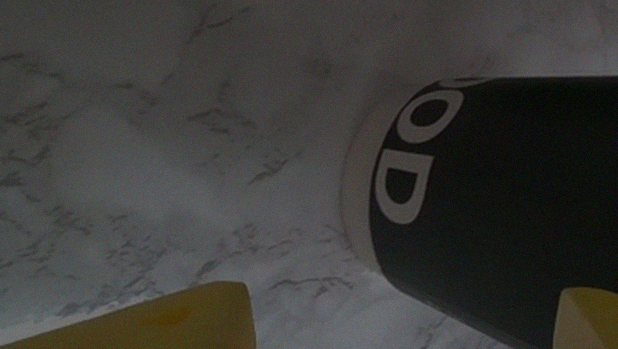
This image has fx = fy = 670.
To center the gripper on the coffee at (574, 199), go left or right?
Looks like right.
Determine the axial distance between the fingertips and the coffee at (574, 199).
3.9 cm or so.
